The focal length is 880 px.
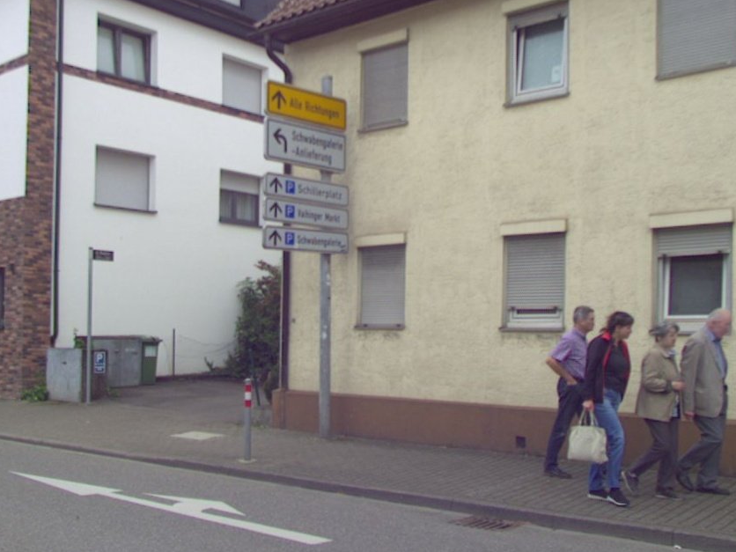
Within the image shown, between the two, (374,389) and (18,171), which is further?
(18,171)

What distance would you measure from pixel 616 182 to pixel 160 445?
643 cm

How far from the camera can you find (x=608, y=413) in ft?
26.7

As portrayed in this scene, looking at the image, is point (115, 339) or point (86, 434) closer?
point (86, 434)

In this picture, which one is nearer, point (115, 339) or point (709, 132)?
point (709, 132)

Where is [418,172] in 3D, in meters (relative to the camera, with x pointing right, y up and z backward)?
(0.65, 1.35, -11.97)

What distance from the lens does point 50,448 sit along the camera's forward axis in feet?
37.2

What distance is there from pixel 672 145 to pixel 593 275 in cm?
159

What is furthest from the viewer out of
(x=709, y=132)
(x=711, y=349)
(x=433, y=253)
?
(x=433, y=253)

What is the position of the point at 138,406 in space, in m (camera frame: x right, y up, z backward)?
(-4.13, -2.28, -15.40)

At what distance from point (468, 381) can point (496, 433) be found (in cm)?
72

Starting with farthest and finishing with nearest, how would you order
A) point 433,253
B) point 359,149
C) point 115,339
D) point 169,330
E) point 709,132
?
point 169,330 > point 115,339 > point 359,149 > point 433,253 > point 709,132

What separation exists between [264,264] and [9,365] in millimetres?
6592

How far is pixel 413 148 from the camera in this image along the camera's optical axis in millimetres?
12044

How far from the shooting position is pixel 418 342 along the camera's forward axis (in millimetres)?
11740

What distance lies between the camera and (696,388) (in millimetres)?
8464

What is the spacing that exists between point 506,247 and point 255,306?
1193 cm

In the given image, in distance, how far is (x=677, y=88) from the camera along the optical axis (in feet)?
32.8

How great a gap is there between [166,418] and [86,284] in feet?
20.7

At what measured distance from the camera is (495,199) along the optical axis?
11.2 m

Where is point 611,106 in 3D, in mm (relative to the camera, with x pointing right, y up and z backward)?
(2734, 1872, -10420)

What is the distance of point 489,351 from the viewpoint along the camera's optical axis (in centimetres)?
1111

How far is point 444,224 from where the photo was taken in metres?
11.7
